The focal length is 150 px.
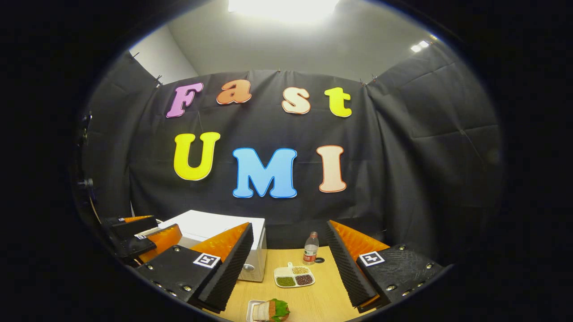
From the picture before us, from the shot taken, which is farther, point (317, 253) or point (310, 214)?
point (310, 214)

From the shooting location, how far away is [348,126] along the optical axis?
0.818 metres

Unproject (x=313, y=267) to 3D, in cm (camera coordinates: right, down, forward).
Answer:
(11.2, 52.6, 47.2)

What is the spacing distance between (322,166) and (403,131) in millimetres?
558

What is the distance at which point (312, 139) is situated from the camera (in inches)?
30.62

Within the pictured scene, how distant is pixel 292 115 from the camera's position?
779 mm

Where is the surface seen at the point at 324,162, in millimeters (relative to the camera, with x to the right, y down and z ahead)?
(202, -8, 768)

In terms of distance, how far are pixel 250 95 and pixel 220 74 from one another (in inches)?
14.02

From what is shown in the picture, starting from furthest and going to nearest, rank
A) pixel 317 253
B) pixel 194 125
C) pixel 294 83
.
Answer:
pixel 294 83, pixel 194 125, pixel 317 253

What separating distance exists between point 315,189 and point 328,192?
78mm

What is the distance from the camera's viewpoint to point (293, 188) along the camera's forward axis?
736 millimetres

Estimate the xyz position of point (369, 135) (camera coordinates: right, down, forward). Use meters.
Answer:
(0.528, -0.210, 0.801)

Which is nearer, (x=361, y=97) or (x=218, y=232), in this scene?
(x=218, y=232)

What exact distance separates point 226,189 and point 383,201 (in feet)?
3.016

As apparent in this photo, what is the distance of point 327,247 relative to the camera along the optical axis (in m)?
0.634

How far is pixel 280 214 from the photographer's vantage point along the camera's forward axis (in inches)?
27.84

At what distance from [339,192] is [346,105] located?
651mm

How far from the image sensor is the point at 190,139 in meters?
0.673

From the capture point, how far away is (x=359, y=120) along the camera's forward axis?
0.829 metres

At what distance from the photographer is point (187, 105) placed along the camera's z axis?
68.1 centimetres

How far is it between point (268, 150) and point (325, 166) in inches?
12.61

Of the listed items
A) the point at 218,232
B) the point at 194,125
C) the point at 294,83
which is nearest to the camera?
the point at 218,232

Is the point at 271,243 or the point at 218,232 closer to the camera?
the point at 218,232
